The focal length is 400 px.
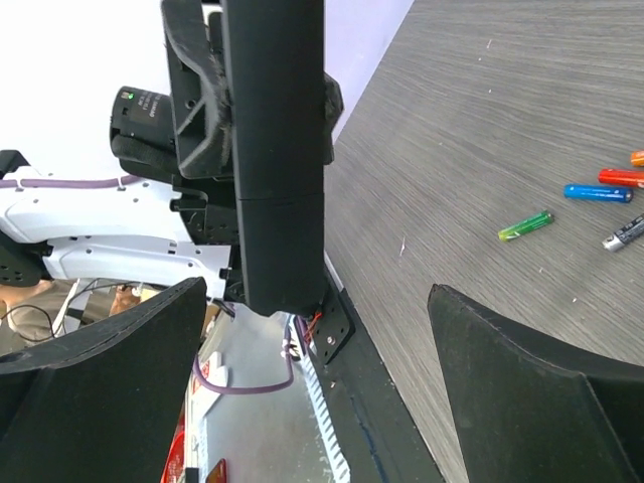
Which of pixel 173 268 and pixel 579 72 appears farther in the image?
pixel 173 268

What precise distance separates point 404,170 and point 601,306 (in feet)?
0.931

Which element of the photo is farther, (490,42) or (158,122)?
(490,42)

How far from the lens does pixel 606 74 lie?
0.993 ft

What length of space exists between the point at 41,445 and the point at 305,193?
0.406 feet

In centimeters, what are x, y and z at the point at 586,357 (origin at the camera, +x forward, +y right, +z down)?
(7.8, 5.3, 2.3)

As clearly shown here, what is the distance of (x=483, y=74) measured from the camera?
422 mm

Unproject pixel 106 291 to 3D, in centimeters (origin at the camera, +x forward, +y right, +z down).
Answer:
(76.4, -42.5, 9.8)

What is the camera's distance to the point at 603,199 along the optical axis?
27.0cm

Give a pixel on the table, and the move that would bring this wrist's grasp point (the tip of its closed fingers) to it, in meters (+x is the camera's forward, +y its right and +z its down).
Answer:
(483,101), offset (0.260, 0.170, -0.164)

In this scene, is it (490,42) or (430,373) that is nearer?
(430,373)

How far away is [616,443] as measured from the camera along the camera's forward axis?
0.190ft

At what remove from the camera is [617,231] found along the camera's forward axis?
0.847ft

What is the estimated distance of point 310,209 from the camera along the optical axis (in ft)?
0.565

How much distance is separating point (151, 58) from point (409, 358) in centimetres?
57.6

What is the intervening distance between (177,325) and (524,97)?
0.373 m

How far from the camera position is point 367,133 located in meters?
0.606

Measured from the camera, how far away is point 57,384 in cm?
6.6
